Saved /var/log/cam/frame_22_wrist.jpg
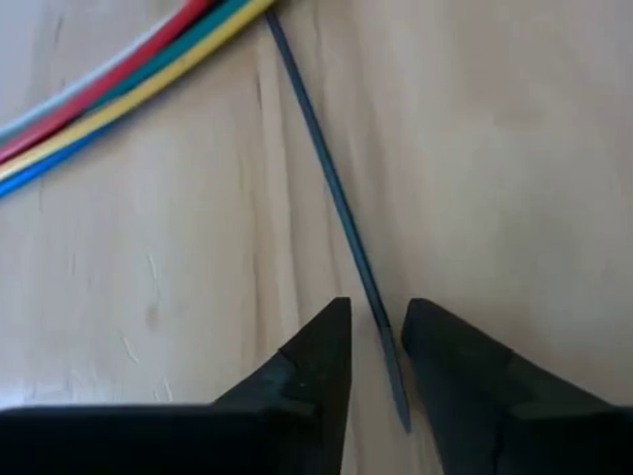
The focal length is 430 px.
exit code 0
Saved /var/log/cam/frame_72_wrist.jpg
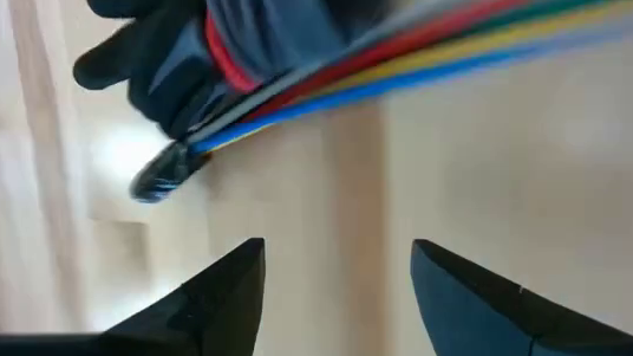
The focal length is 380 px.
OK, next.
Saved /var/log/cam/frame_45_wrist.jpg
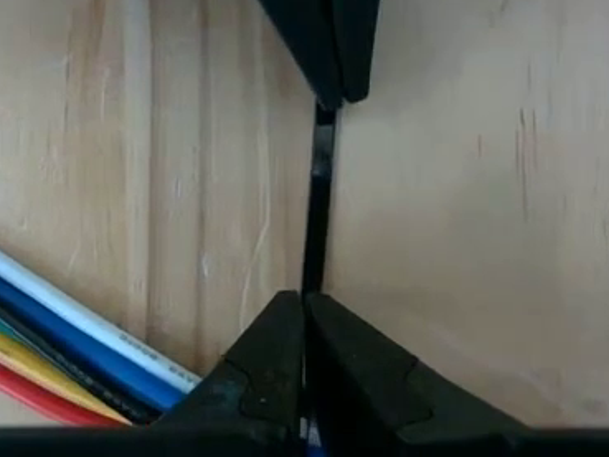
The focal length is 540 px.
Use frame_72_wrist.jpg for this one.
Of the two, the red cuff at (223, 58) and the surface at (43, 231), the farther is the surface at (43, 231).
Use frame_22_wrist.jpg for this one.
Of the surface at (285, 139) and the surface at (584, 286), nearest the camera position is the surface at (584, 286).
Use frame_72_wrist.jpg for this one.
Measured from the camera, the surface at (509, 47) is 0.144 m away.
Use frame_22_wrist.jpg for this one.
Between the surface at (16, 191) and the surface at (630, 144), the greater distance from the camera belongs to the surface at (16, 191).
